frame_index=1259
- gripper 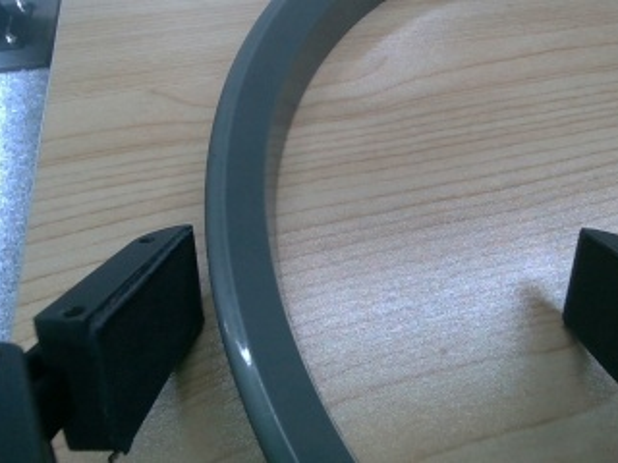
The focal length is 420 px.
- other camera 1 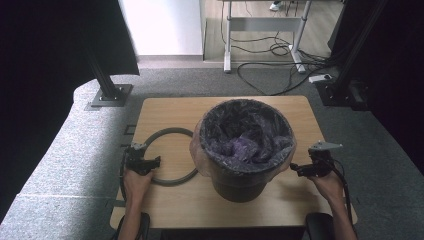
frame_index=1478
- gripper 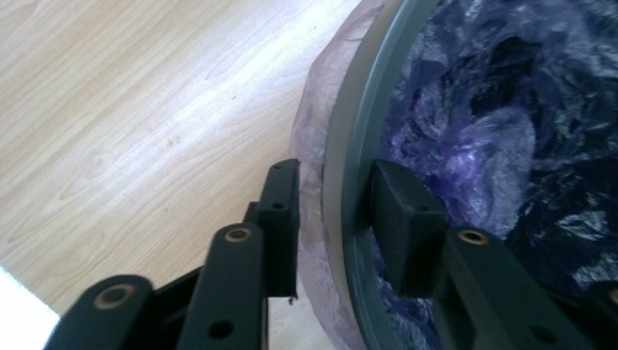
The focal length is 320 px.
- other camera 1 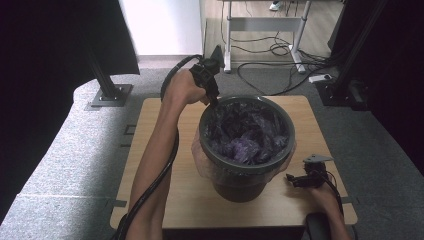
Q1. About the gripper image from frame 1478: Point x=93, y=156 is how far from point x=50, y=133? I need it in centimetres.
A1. 5.2 cm.

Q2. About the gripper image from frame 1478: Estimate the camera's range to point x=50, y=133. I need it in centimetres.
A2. 35.4 cm.

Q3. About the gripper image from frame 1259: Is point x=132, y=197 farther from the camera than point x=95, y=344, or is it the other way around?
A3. Point x=132, y=197.

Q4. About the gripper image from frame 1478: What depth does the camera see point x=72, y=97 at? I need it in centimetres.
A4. 35.3 cm.

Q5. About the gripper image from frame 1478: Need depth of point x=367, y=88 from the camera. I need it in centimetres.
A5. 9.3 cm.

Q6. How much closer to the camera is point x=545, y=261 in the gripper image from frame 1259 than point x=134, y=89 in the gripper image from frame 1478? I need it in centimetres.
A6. 25.7 cm.

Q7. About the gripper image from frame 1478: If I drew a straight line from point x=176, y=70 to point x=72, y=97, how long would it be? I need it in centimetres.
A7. 11.9 cm.

